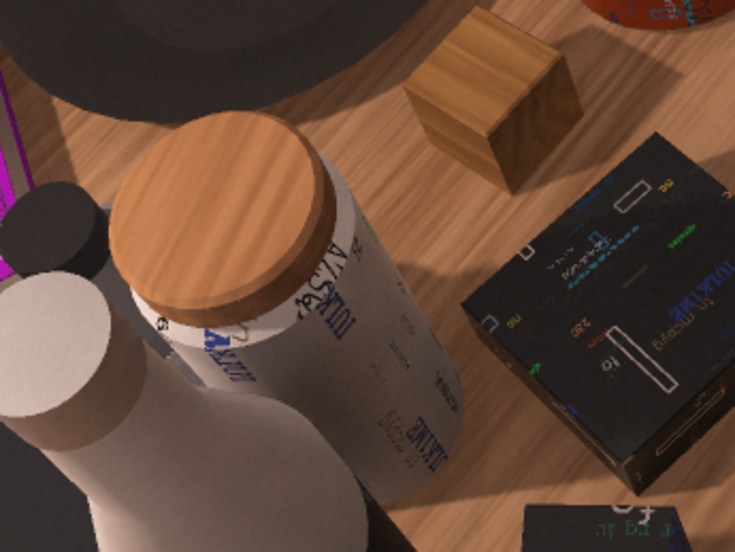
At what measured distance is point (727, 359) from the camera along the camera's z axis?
48.3cm

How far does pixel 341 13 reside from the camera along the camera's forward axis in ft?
2.032

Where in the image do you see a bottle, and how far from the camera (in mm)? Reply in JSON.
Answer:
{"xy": [233, 529], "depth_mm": 353}

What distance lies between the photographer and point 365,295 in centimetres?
43.7

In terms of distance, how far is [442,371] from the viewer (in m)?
0.503

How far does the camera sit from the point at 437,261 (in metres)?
0.563

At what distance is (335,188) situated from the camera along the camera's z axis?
1.412 ft

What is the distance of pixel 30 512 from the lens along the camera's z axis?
0.555 metres
